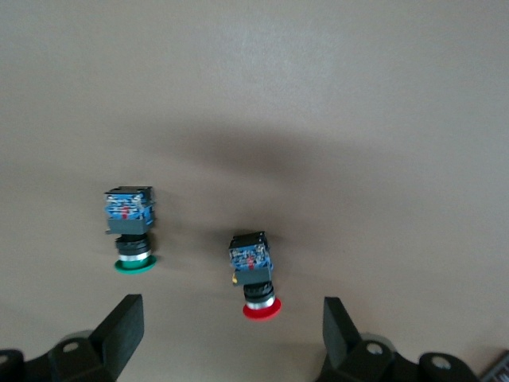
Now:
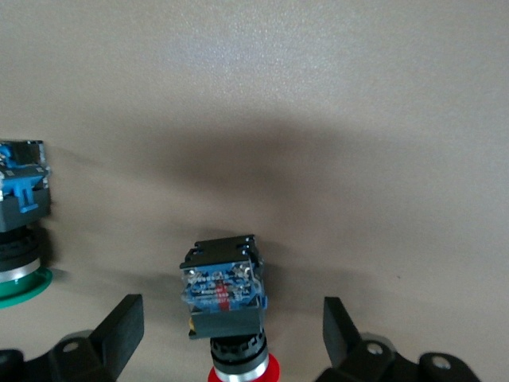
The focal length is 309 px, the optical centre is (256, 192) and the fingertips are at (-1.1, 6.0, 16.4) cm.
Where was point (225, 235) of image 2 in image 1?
[249, 232]
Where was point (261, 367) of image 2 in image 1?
[270, 300]
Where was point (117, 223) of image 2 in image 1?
[189, 228]
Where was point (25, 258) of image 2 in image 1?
[146, 248]
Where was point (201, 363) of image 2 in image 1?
[240, 300]
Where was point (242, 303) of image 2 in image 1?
[260, 265]
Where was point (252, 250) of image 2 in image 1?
[264, 239]
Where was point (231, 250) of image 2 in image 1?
[253, 239]
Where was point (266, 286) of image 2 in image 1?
[271, 257]
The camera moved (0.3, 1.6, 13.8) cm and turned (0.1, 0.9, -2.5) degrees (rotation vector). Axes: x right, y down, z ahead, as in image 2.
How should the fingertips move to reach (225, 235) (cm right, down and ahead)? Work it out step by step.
Match in image 1: (249, 232)
Lens distortion: small
With the camera's turn undone = (249, 232) rotated by (-0.1, -0.9, 2.5) degrees = (242, 232)
Parallax in x = 242 − 225 = 17 px
Pixels from centre = 242 − 256 = -14 px
Depth = (focal length × move right − pixels from centre × move ahead) / parallax = (309 × 0.3 − (-14) × 13.8) / 17 = (92.7 − (-193.2)) / 17 = 285.9 / 17 = 16.8 cm
Right of the camera = (x − centre x) × depth / focal length = (225 − 256) × 16.8 / 309 = -1.7 cm
Down from the camera = (y − centre y) × depth / focal length = (235 − 192) × 16.8 / 309 = 2.3 cm
Offset = (right, down, depth) − fingertips = (-1.7, 2.3, 16.8) − (-1.1, 6.0, 16.4) = (-0.6, -3.7, 0.4) cm
Between the fingers? no
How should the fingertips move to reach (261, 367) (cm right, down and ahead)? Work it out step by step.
Match in image 1: (270, 300)
Lens distortion: small
With the camera's turn undone = (270, 300) rotated by (-0.1, -0.9, 2.5) degrees = (260, 301)
Parallax in y = 301 − 367 = -66 px
Pixels from centre = 301 − 192 = 109 px
Depth = (focal length × move down − pixels from centre × move ahead) / parallax = (309 × 1.6 − 109 × 13.8) / (-66) = (494.4 − 1504.2) / (-66) = -1009.8 / (-66) = 15.3 cm
Right of the camera = (x − centre x) × depth / focal length = (261 − 256) × 15.3 / 309 = 0.2 cm
Down from the camera = (y − centre y) × depth / focal length = (367 − 192) × 15.3 / 309 = 8.7 cm
Offset = (right, down, depth) − fingertips = (0.2, 8.7, 15.3) − (-1.1, 6.0, 16.4) = (1.3, 2.7, -1.1) cm
Between the fingers? no
